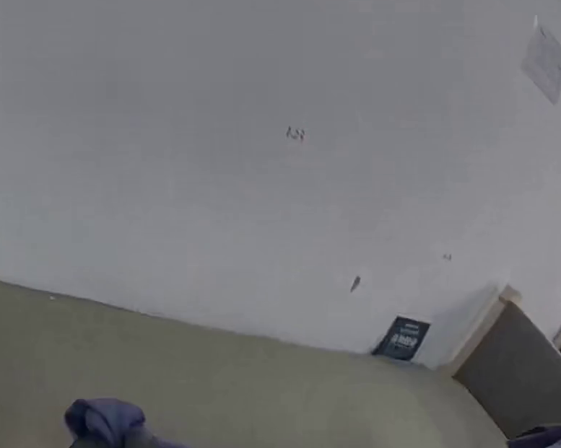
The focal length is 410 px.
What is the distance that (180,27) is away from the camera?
66.4 cm

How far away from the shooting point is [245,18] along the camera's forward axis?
27.54 inches

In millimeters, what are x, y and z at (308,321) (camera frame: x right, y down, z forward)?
(80, 245, 1053)

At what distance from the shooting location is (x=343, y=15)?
0.762m

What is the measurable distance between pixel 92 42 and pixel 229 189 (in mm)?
386

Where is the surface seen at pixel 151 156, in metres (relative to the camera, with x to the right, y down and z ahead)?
(-0.236, -0.131, 0.739)

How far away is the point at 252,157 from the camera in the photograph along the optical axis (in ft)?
2.678

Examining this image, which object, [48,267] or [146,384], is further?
[48,267]

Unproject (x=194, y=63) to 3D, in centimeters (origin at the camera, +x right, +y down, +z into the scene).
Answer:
(-13.6, -29.1, 69.9)

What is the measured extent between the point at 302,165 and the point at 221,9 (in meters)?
0.347

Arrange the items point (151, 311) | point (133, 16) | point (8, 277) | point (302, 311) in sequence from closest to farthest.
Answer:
1. point (133, 16)
2. point (8, 277)
3. point (151, 311)
4. point (302, 311)

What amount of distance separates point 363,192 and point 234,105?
0.361 metres

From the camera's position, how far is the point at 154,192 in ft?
2.531

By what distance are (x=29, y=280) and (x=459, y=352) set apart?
135.7cm

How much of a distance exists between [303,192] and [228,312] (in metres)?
0.325

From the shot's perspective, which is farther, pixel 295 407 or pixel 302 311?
pixel 302 311

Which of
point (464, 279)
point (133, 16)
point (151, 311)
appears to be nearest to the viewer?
point (133, 16)

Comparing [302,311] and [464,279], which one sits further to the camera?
[464,279]

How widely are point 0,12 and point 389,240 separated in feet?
3.182

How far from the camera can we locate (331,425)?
0.811 meters

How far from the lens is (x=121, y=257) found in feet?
2.619

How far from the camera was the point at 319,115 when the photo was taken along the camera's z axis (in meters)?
0.833

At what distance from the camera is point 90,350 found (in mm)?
660
